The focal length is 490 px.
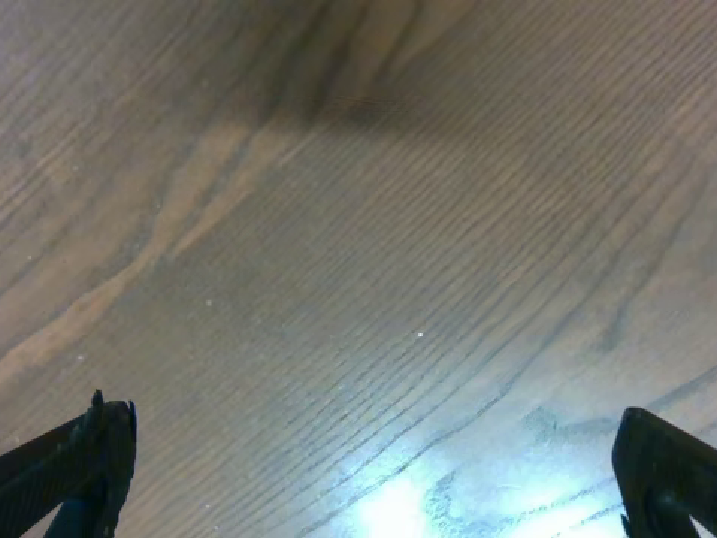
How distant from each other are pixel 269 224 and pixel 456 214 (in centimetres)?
9.7

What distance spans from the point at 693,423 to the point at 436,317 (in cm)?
14.0

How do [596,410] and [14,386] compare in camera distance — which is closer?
[596,410]

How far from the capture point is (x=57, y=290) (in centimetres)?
27.1

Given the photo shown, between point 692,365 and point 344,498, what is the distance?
0.192 meters

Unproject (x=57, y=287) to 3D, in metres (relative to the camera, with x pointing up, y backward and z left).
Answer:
(-0.010, -0.271, 0.166)

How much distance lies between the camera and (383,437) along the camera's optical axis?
255 millimetres

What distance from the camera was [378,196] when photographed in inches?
9.82

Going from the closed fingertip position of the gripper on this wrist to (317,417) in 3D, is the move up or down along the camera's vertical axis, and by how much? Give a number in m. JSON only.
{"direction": "down", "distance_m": 0.044}

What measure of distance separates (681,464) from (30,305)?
306 mm

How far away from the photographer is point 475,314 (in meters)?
0.247

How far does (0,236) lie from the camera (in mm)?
273

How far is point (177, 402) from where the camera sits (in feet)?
0.874

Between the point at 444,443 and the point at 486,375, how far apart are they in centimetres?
4.2

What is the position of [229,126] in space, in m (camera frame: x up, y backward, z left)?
(0.075, -0.256, 0.068)

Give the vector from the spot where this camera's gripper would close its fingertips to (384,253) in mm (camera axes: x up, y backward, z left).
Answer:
(43, -155, -11)

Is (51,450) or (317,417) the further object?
(317,417)

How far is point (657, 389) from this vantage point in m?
0.239

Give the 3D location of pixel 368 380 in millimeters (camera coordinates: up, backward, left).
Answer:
(-58, -254, -5)

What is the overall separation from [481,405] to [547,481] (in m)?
0.052

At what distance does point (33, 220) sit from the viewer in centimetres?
27.1

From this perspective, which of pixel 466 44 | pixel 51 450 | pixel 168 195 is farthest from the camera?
pixel 168 195

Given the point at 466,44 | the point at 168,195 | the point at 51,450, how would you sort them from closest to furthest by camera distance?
the point at 51,450 < the point at 466,44 < the point at 168,195

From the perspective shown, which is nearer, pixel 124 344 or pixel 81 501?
pixel 81 501

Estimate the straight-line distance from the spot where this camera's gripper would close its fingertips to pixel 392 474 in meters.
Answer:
0.177

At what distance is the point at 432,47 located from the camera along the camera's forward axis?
243 mm

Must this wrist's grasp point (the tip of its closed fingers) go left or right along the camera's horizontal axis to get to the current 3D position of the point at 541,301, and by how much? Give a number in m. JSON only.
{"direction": "right", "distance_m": 0.090}
